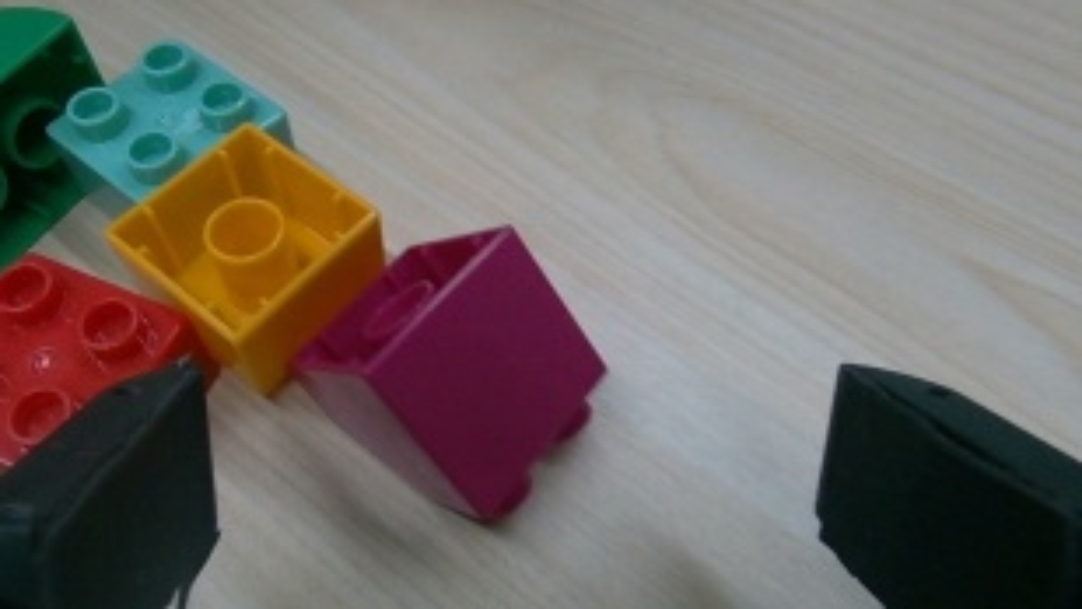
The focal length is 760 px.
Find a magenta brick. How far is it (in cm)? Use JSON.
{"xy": [463, 365], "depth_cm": 10.6}
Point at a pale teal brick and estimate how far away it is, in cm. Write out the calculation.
Pixel: (169, 103)
Edges: (64, 151), (249, 86)
Size in pixels = √((249 - 64)² + (151 - 86)²) = 196 px
Actual size ≈ 3.5 cm
Distance = focal length × actual size / size in pixels = 760 × 3.5 / 196 = 13.6 cm
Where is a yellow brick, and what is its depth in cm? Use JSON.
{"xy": [243, 253], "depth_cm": 13.0}
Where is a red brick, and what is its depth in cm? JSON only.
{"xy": [33, 358], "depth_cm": 11.3}
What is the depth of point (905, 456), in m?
0.078
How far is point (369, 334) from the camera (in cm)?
11.3
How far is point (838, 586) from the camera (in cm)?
11.7
